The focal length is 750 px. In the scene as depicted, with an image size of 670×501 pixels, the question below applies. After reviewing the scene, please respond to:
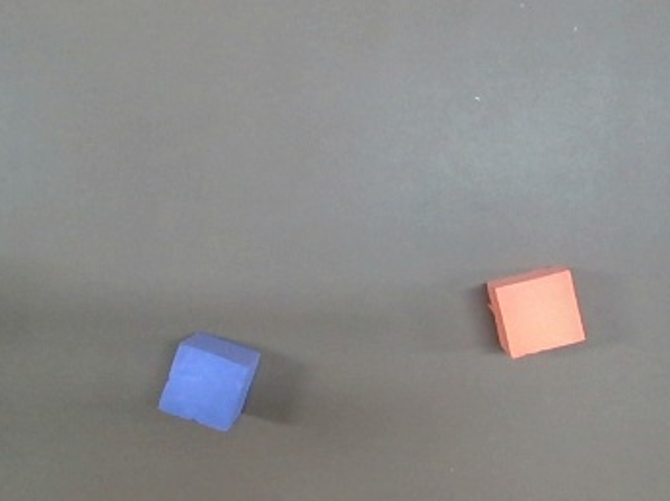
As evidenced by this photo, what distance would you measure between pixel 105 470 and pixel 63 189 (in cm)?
25.5

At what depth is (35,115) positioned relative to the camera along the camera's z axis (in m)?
0.68

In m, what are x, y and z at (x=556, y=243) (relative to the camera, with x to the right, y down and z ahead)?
(0.193, -0.006, 0.642)

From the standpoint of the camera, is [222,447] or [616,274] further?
[222,447]

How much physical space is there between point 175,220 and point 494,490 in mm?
371

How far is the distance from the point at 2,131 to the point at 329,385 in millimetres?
361

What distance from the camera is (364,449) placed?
2.198ft

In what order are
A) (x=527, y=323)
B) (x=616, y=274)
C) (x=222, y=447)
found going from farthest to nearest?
(x=222, y=447)
(x=616, y=274)
(x=527, y=323)

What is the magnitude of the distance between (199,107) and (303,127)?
0.302 feet

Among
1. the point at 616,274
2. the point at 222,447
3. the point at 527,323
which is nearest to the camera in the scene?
the point at 527,323

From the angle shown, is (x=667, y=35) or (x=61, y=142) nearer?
(x=667, y=35)

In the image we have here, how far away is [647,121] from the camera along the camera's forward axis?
0.63m

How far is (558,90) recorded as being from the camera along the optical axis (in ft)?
2.08

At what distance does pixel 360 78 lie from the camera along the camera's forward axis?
0.65m

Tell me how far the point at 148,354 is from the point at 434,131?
0.32 meters

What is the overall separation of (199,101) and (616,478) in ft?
1.63

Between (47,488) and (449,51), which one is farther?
(47,488)

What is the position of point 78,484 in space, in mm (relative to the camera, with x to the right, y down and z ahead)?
(-230, 212, 695)

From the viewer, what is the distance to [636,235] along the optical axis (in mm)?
635

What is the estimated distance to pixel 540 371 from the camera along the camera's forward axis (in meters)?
0.65

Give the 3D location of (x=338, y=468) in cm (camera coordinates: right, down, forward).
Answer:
(0.4, 19.6, 67.3)

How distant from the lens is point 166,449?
68.6cm

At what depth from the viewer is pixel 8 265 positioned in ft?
2.25
